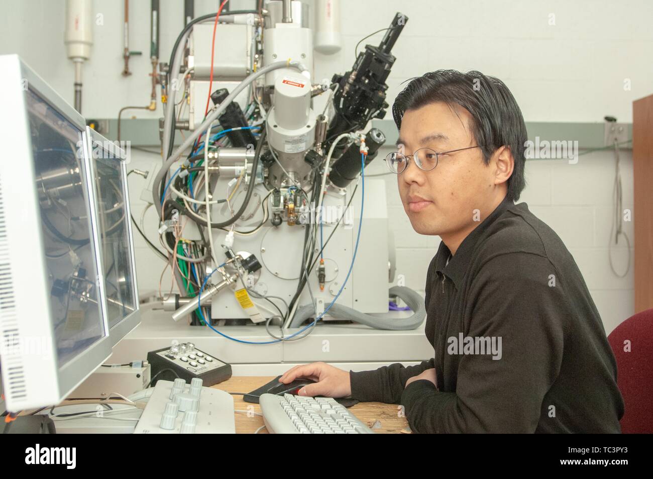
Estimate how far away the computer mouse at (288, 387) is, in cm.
114.5
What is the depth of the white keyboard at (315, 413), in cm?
88.3
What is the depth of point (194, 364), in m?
1.274
